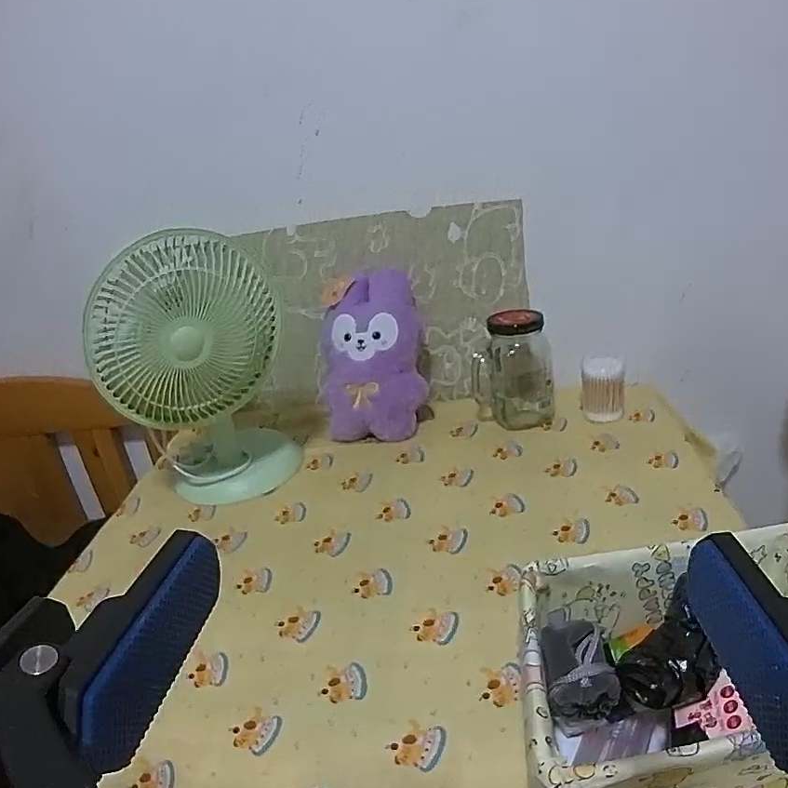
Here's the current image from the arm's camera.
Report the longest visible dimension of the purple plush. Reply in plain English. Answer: Based on the photo, the length of the purple plush is estimated at 0.221 m.
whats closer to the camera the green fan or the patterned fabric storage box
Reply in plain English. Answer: Comparing the green fan with the patterned fabric storage box, the nearer to the camera is the patterned fabric storage box.
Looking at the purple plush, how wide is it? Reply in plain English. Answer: The estimated width of the purple plush is 0.122 m.
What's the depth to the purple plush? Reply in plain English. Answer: The purple plush appears at a camera distance of 0.721 m.
